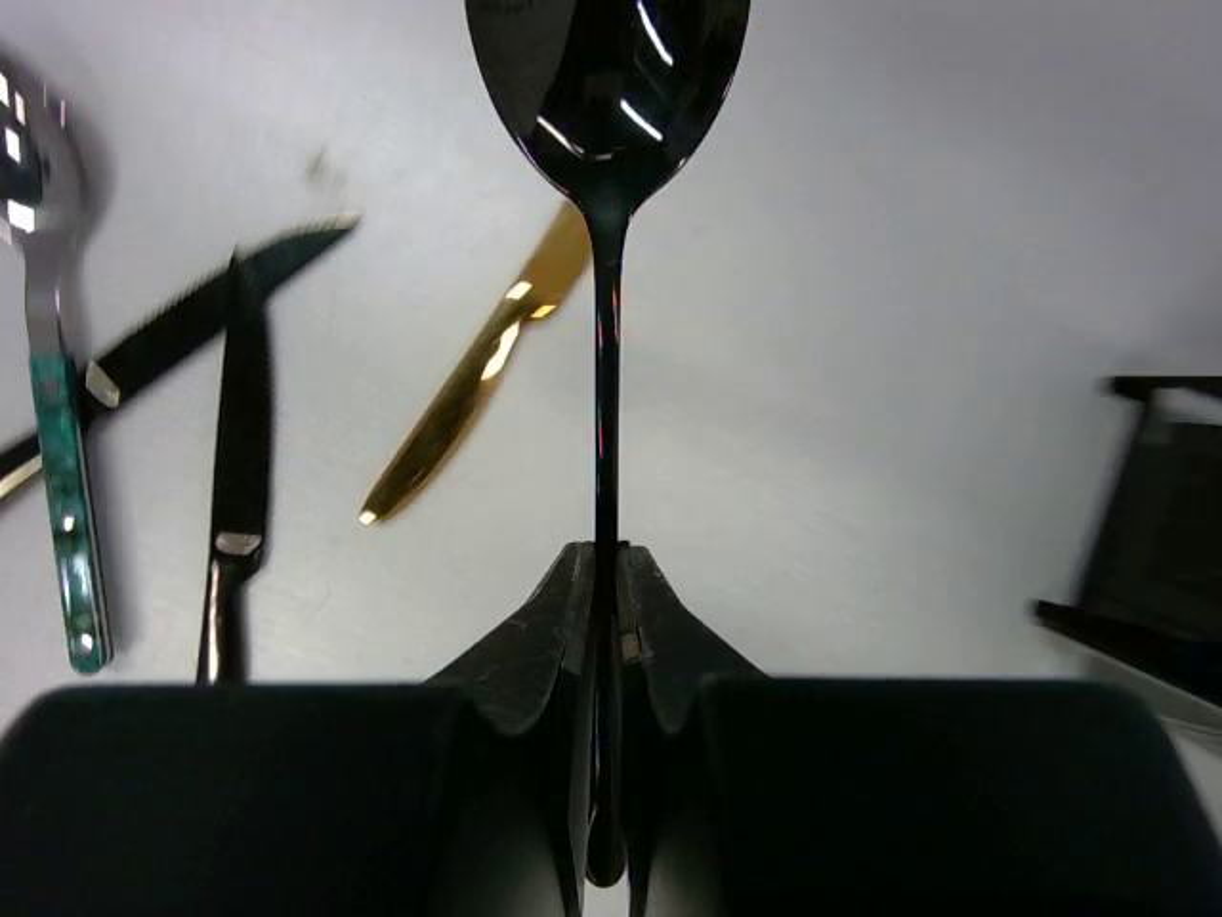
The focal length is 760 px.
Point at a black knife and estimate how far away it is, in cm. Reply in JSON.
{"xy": [243, 421], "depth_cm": 27.9}
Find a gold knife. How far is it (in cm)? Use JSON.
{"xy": [558, 262], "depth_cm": 28.8}
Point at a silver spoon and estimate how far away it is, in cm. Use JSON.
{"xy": [41, 163], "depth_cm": 24.5}
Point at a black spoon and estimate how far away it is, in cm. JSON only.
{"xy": [608, 90], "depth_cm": 11.1}
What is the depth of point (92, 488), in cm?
27.6
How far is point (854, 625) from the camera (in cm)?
32.1
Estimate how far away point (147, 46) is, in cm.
26.4
